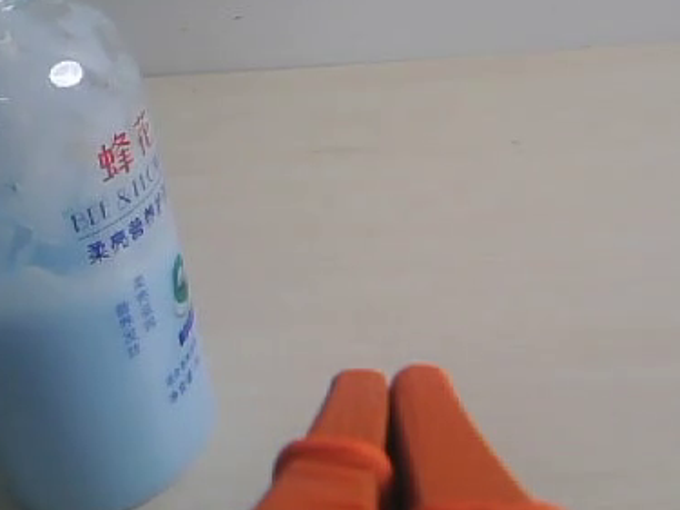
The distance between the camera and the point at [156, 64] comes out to 699 mm.
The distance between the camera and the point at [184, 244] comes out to 504 mm.
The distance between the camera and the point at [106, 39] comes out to 292 mm.
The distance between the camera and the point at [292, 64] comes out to 694 mm.
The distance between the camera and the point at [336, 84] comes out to 660 mm.
